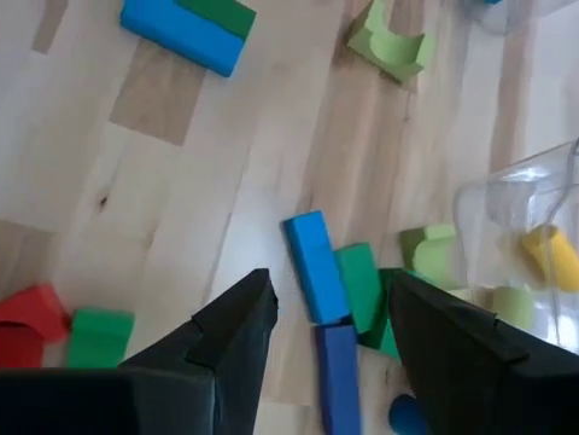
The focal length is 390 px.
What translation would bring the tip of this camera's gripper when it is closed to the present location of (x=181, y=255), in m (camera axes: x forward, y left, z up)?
(0.140, 0.082, -0.005)

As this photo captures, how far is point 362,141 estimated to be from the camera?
31.1 centimetres

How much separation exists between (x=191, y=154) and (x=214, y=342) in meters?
0.21

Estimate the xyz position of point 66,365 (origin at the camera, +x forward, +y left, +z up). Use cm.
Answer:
(20.8, 11.9, -7.9)

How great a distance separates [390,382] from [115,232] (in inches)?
8.76

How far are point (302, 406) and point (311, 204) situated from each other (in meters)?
0.14

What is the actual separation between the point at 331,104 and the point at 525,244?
226mm

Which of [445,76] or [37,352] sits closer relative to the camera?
[37,352]

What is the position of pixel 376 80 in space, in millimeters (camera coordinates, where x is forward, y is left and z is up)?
(325, -74, 115)

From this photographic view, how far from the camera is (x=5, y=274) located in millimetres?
214

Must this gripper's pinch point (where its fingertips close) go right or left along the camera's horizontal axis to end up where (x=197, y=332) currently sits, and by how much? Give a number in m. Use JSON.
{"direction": "left", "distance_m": 0.029}

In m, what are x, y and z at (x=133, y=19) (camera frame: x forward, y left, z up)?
(0.245, 0.098, 0.124)

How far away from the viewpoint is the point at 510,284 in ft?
1.15

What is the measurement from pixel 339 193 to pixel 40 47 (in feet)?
0.71

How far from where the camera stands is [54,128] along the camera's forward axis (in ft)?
0.76

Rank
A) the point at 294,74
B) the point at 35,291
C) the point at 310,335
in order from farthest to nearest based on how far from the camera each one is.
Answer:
the point at 294,74
the point at 310,335
the point at 35,291

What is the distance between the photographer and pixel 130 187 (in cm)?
24.3

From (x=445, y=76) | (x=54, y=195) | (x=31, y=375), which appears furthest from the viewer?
(x=445, y=76)

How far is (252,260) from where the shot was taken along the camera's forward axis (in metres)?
0.27

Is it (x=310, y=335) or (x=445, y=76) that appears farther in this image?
(x=445, y=76)

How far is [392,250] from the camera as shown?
0.31 metres

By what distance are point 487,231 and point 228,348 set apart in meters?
0.34

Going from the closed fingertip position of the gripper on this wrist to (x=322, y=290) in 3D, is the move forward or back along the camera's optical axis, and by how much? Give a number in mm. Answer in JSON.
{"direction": "forward", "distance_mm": 157}

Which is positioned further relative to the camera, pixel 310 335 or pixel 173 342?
pixel 310 335

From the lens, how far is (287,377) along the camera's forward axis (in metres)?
0.26

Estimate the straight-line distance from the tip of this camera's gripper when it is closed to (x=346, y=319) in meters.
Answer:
0.18

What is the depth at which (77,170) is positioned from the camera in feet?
0.77
